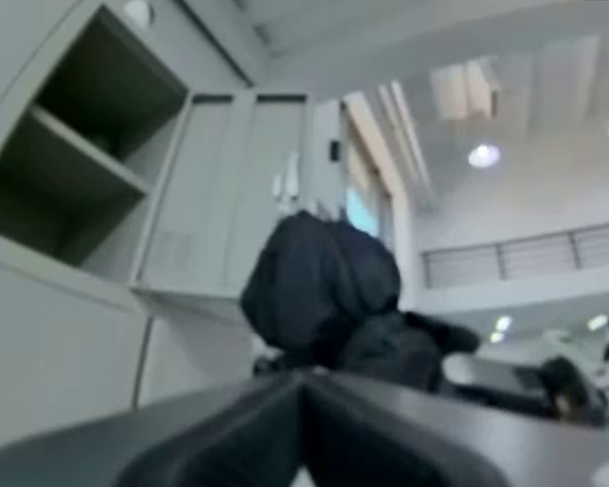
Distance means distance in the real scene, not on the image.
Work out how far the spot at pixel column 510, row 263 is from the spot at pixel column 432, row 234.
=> 158.7 cm.
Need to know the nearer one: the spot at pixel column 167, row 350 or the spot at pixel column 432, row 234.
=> The spot at pixel column 167, row 350.
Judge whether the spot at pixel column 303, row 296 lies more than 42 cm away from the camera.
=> No.
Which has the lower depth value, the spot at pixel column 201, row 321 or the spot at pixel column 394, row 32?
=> The spot at pixel column 201, row 321.
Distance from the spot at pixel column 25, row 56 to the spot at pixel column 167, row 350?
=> 48.2 cm.
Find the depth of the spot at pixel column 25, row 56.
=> 32.6 cm.
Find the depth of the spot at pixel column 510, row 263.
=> 582.0 cm.
